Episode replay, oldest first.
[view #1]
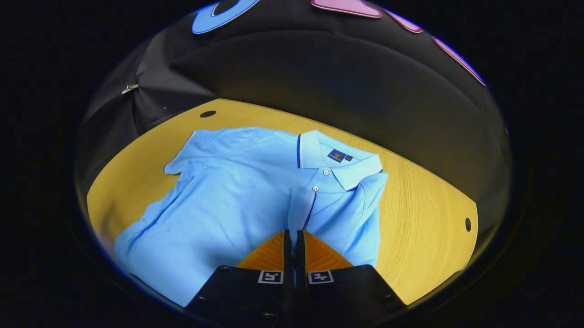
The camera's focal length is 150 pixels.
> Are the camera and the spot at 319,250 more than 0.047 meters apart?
Yes
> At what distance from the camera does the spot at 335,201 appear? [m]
The depth is 0.19 meters.
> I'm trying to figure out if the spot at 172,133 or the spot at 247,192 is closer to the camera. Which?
Going with the spot at 247,192.
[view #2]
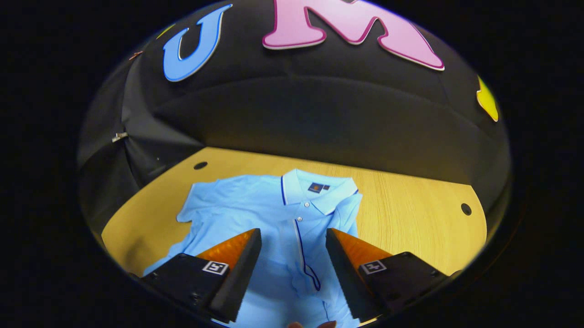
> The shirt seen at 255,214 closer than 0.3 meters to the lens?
Yes
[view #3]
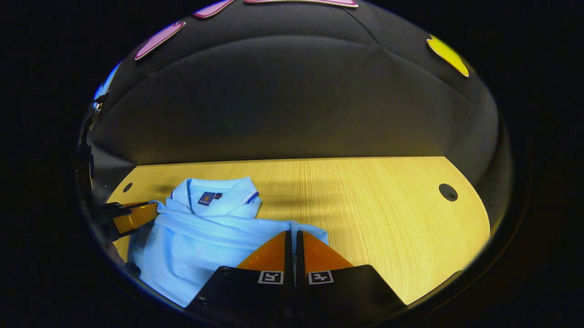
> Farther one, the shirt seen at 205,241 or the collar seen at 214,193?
The more distant is the collar.
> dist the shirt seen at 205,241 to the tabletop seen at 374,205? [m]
Around 0.23 meters, point to point.
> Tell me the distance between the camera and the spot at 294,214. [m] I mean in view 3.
Somewhere near 0.18 meters.
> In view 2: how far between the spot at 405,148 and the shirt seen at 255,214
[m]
Close to 0.36 meters.
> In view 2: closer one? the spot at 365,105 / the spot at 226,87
It's the spot at 365,105.
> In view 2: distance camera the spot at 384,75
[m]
Maybe 0.17 meters.
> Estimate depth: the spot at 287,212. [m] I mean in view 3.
It's about 0.19 meters away.
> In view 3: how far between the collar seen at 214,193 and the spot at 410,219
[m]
Around 0.31 meters.
